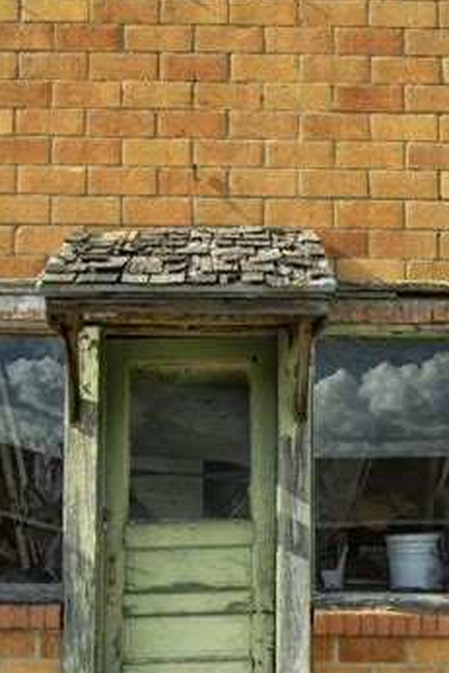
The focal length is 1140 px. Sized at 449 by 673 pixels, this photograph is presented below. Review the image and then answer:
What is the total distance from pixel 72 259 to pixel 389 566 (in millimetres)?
2257

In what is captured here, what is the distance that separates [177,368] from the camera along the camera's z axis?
600 cm

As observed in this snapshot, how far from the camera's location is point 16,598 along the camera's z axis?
5.66 meters

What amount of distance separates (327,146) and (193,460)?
1763mm

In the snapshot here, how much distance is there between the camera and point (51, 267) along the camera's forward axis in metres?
5.23

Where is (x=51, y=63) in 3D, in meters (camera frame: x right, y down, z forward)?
(-0.90, -1.41, 6.02)

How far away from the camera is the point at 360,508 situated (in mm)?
5872

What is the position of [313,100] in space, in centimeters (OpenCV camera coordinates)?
(46, -122, 601)

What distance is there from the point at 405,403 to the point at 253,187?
1363 millimetres

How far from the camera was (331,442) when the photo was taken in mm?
5889

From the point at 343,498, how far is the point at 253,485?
1.54 feet

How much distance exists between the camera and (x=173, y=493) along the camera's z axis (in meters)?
5.89

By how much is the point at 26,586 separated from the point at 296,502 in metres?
1.45

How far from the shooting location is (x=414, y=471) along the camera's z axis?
590cm

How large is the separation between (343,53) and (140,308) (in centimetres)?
190

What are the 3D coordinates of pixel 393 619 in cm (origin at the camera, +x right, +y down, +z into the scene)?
(84, 141, 559)

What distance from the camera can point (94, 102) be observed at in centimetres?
598

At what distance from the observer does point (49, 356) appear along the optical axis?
232 inches
